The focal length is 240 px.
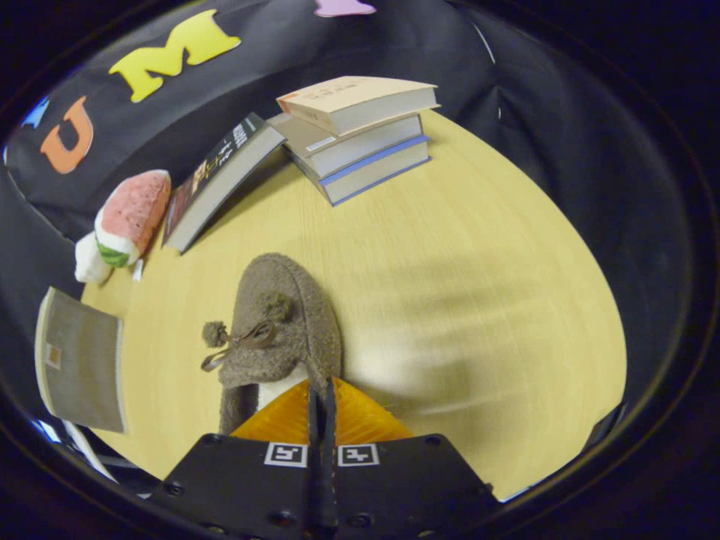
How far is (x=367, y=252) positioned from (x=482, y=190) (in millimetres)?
185

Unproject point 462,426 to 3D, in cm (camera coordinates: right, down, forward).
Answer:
(8.3, 13.4, 13.2)

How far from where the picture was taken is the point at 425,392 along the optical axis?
0.516ft

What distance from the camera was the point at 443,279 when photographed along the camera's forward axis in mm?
214

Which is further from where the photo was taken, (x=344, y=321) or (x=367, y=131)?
(x=367, y=131)

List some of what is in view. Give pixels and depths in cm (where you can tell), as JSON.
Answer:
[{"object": "grey box", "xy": [79, 361]}, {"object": "table", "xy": [490, 315], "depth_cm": 18.3}]

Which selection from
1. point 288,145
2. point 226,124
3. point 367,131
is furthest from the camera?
point 226,124

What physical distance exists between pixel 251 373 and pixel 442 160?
0.381m

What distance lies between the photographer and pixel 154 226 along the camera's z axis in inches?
15.13

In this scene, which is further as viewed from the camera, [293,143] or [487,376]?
[293,143]

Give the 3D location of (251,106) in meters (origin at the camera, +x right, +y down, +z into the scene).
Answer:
(-0.274, -0.518, 0.453)

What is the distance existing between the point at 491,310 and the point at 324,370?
0.487 feet

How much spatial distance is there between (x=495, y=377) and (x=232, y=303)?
27.6 cm

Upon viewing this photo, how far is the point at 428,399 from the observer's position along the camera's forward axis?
6.04 inches

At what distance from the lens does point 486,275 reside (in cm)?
20.6

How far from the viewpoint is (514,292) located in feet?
0.623

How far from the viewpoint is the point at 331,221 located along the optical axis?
0.286 meters

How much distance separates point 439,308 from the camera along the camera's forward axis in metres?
0.198
